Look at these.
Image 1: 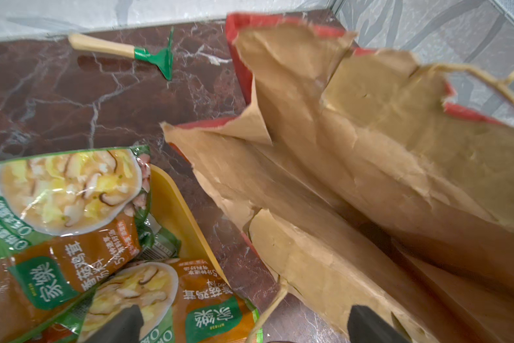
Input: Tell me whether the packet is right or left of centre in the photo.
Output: Left
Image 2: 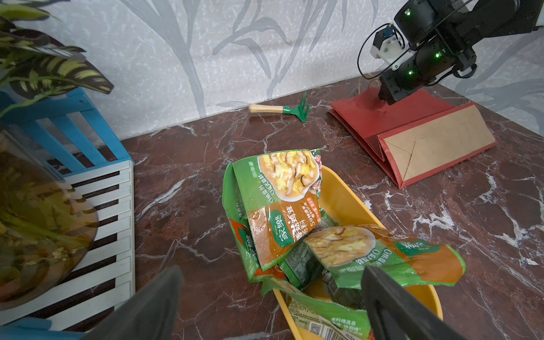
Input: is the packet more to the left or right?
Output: Right
